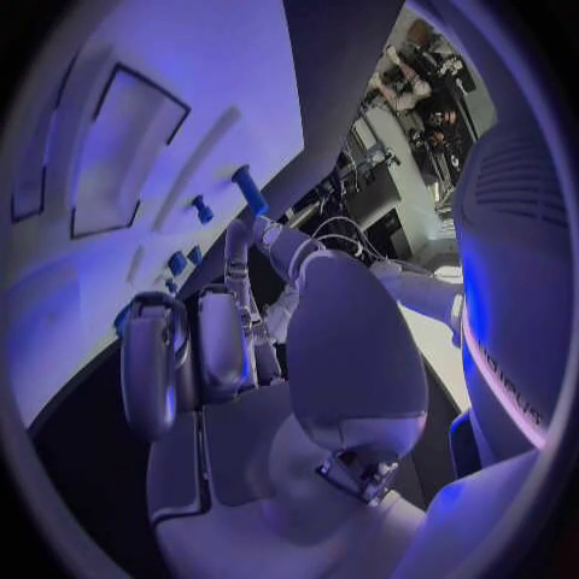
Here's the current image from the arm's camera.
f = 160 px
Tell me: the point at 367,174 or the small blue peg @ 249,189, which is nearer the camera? the small blue peg @ 249,189
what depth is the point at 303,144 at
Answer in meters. 0.195 m
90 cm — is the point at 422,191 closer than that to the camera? no
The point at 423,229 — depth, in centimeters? 221.1 cm
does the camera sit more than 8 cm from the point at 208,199 yes
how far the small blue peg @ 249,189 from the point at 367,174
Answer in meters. 1.479 m
